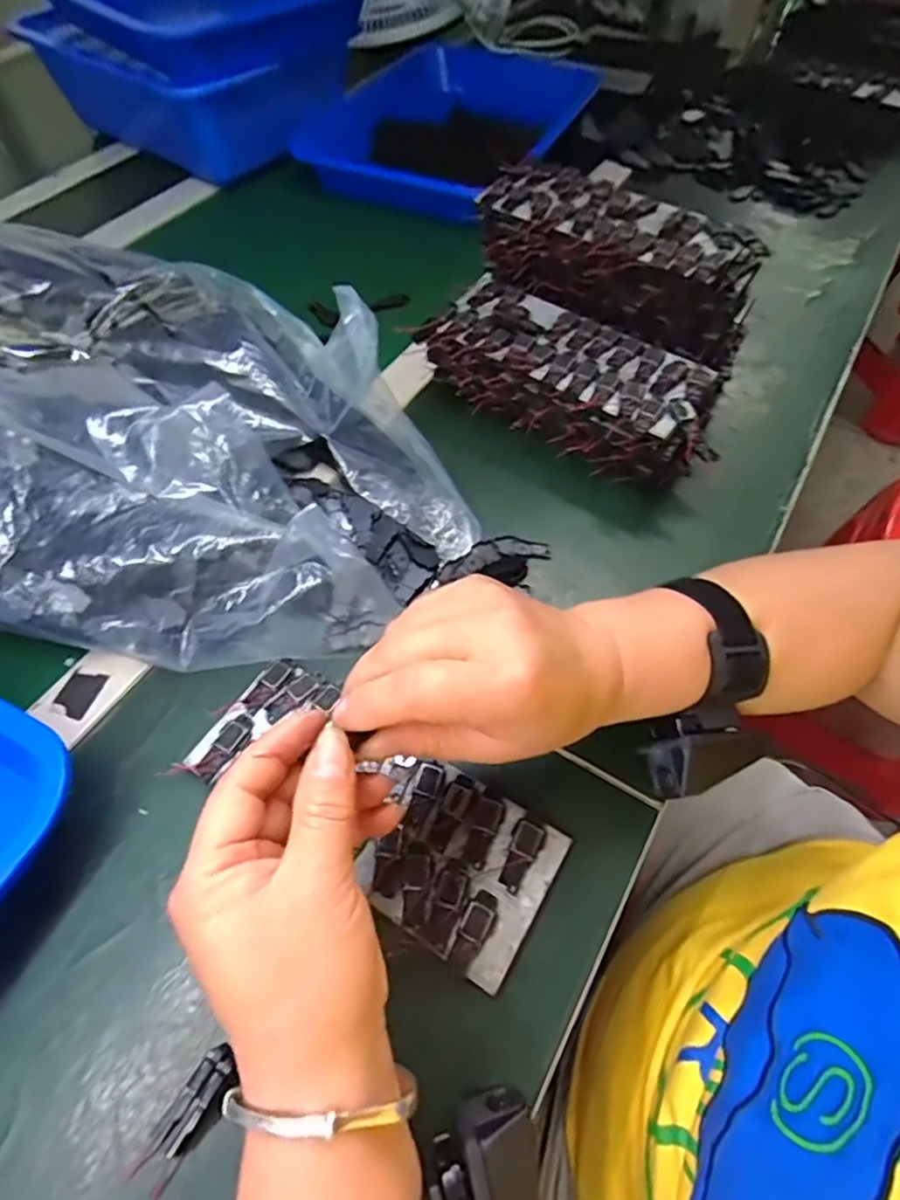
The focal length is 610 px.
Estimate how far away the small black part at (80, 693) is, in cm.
35.9
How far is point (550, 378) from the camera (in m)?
0.422
